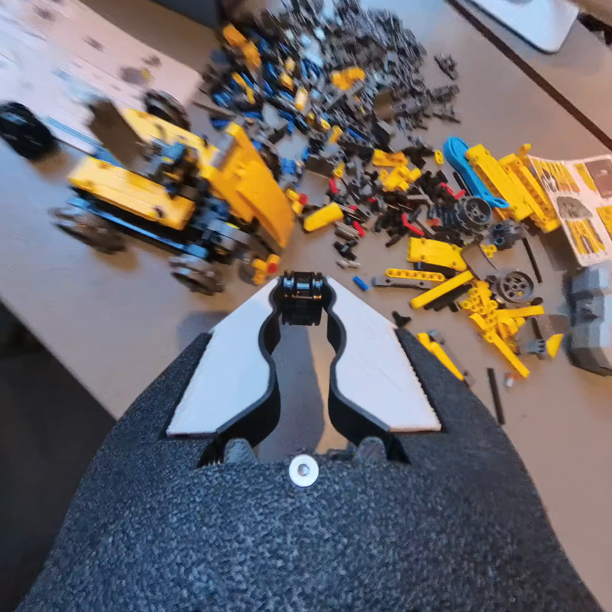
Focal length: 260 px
The spot at pixel (607, 235) vs the grey table at pixel (116, 314), which is nearer the lens? Use a full sentence. -> Of the spot at pixel (607, 235) and the grey table at pixel (116, 314), the camera is closer to the grey table at pixel (116, 314).
Estimate the camera's range to the grey block at pixel (589, 314). A rough figure will do. Use a full sentence. -> The grey block at pixel (589, 314) is at a depth of 236 mm.
Pick the farther one: the spot at pixel (317, 315) or the spot at pixel (160, 225). Use a full sentence. -> Between the spot at pixel (160, 225) and the spot at pixel (317, 315), the one that lies farther from the camera is the spot at pixel (160, 225).
What's the depth to the spot at pixel (41, 62)? A rough figure will do. Use a full sentence. -> The z-distance from the camera to the spot at pixel (41, 62) is 214 mm.
